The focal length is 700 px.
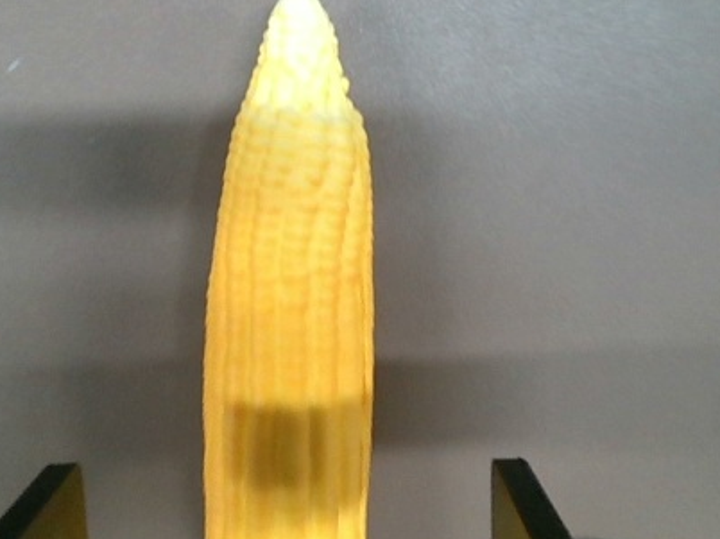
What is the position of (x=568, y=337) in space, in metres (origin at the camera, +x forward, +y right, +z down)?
(0.214, 0.063, 0.020)

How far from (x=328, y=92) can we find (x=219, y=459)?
9.9cm

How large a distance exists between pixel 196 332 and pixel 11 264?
60mm

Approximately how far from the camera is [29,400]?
0.718 ft

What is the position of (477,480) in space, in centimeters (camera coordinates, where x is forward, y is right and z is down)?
(22.6, 3.7, 6.6)

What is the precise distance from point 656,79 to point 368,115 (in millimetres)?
82

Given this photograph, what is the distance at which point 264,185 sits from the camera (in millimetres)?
169

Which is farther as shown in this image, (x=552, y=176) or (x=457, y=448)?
(x=457, y=448)

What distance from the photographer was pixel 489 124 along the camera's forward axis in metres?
0.198

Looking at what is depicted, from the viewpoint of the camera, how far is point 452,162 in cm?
20.0

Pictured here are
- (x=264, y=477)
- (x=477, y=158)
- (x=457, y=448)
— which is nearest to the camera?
(x=264, y=477)

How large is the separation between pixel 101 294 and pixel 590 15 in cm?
16.5

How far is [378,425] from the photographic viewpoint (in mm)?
222

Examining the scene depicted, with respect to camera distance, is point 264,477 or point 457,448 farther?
point 457,448

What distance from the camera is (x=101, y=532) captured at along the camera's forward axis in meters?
0.230

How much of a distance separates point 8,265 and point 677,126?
0.202 m

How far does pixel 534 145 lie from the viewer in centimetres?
19.9

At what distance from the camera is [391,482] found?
22.5 cm

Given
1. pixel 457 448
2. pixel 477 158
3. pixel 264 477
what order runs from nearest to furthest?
pixel 264 477 < pixel 477 158 < pixel 457 448

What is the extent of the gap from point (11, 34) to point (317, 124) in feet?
0.316

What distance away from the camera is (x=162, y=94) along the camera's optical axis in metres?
0.195

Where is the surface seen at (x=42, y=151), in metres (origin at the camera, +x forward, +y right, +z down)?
(0.198, -0.094, -0.035)

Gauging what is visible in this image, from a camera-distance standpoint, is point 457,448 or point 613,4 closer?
point 613,4
